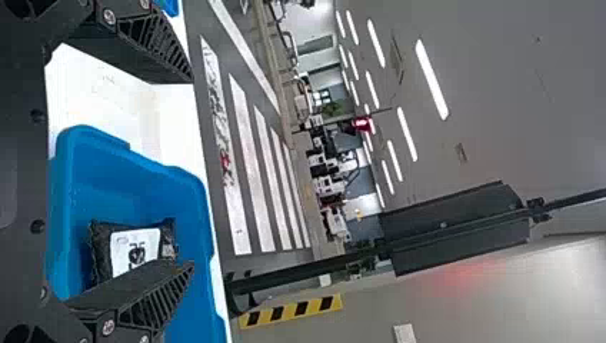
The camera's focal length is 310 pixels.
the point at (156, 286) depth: 156 millimeters
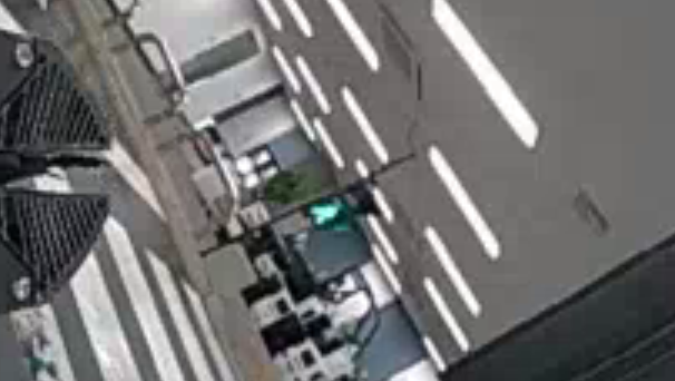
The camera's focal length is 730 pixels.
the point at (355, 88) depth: 7732 millimeters
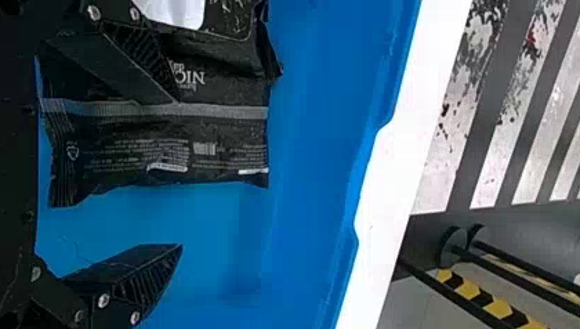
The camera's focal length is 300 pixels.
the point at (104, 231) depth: 190 millimeters
